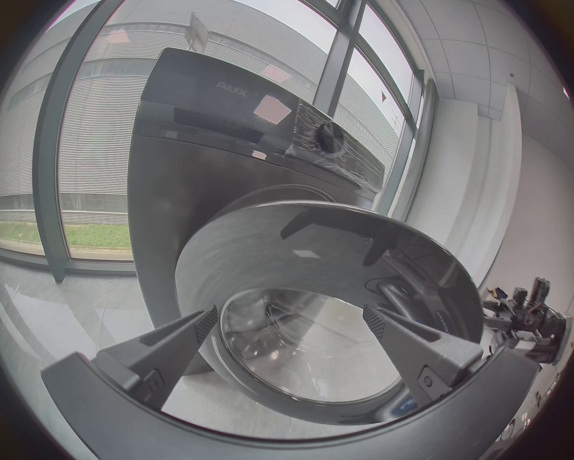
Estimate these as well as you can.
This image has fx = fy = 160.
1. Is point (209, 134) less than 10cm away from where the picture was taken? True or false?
false
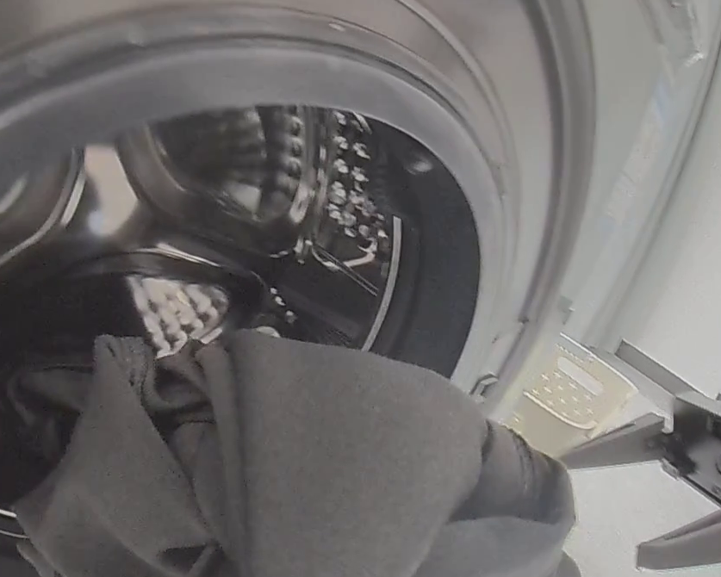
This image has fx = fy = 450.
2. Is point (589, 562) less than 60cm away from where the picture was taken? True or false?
false
